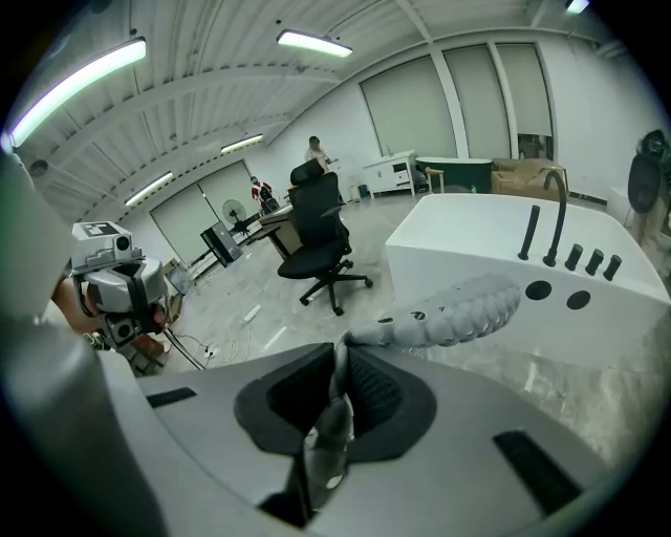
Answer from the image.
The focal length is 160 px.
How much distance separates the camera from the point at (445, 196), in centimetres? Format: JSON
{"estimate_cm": 95.9}

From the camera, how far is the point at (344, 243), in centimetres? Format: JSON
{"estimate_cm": 116.9}

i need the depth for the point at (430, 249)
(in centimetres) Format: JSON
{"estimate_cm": 60.5}

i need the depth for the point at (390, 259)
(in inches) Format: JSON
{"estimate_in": 31.4}

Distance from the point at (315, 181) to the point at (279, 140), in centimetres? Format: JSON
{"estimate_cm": 472.8}

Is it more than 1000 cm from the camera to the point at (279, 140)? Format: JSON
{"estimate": false}

